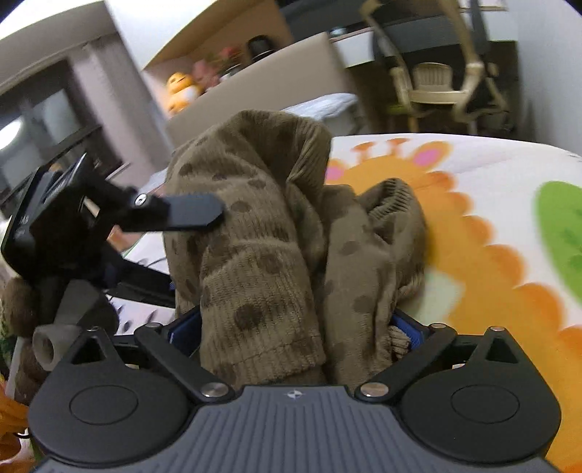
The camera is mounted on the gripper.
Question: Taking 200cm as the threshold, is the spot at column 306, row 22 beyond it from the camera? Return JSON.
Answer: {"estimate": false}

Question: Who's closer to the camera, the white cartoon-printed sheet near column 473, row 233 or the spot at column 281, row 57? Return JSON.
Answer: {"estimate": "white cartoon-printed sheet near column 473, row 233"}

